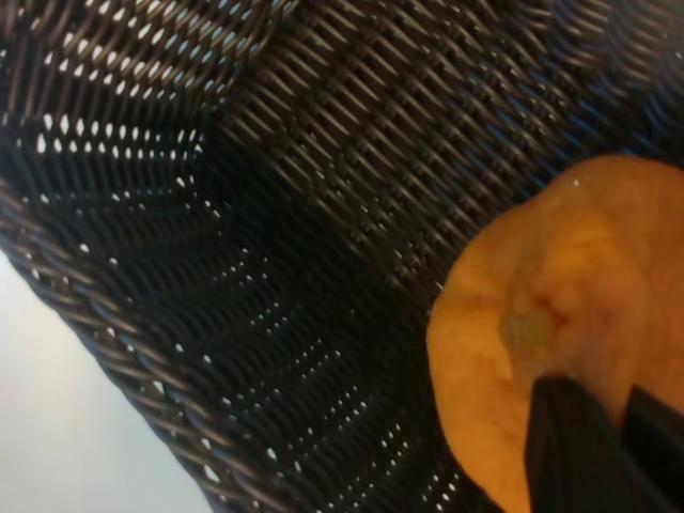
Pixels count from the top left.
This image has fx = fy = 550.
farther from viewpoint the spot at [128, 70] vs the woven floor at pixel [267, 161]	The woven floor at pixel [267, 161].
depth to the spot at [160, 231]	19.6 cm.
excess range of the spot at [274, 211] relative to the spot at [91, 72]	4.8 cm.
